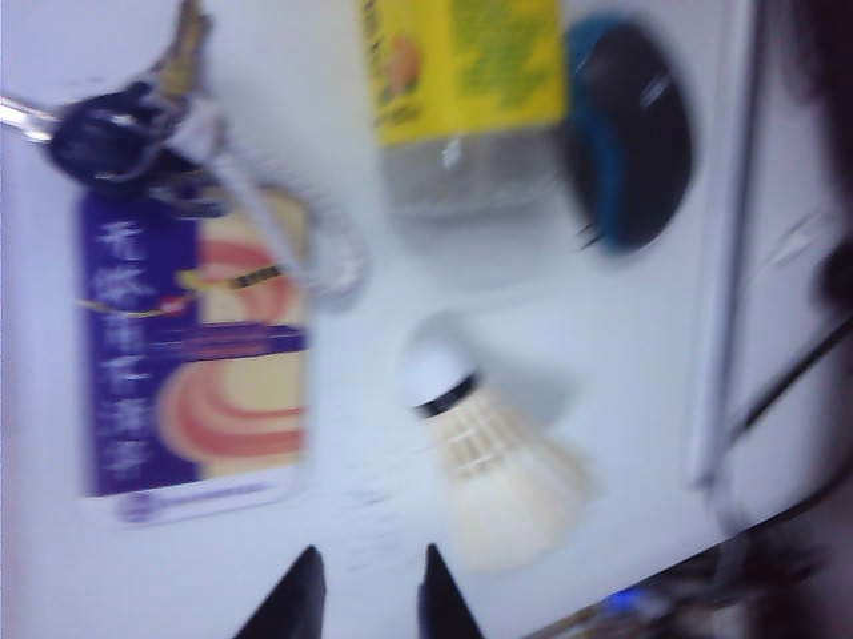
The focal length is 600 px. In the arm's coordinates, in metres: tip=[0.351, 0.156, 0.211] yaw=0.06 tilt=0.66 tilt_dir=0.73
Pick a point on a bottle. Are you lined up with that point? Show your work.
Bottle: pixel (467, 72)
Where the gripper would land if lowered straight down: (213, 372)
Error right in the picture ≈ 0.062 m
Error up in the picture ≈ 0.094 m
Picture right, in the arm's axes = (cos(yaw), sin(yaw)) = (cos(0.06), sin(0.06)) = (0.998, 0.060)
Picture up, in the arm's axes = (-sin(yaw), cos(yaw)) = (-0.060, 0.998)
Move = error right × picture right + error up × picture up = 0.062 × (0.998, 0.060) + 0.094 × (-0.060, 0.998) = (0.056, 0.098) m
Goal = tip + move = (0.351, 0.156) + (0.056, 0.098) = (0.407, 0.254) m
Distance to move = √(0.056² + 0.098²) = 0.113 m
Lined up (within 0.02 m)? 0.113 ≥ 0.02, so no
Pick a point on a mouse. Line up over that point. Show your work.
Mouse: pixel (627, 140)
Where the gripper would land if lowered straight down: (213, 372)
Error right in the picture ≈ 0.148 m
Error up in the picture ≈ 0.084 m
Picture right, in the arm's axes = (cos(yaw), sin(yaw)) = (cos(0.06), sin(0.06)) = (0.998, 0.060)
Picture up, in the arm's axes = (-sin(yaw), cos(yaw)) = (-0.060, 0.998)
Move = error right × picture right + error up × picture up = 0.148 × (0.998, 0.060) + 0.084 × (-0.060, 0.998) = (0.143, 0.093) m
Goal = tip + move = (0.351, 0.156) + (0.143, 0.093) = (0.494, 0.249) m
Distance to move = √(0.143² + 0.093²) = 0.171 m
Already lined up (within 0.02 m)? 0.171 ≥ 0.02, so no
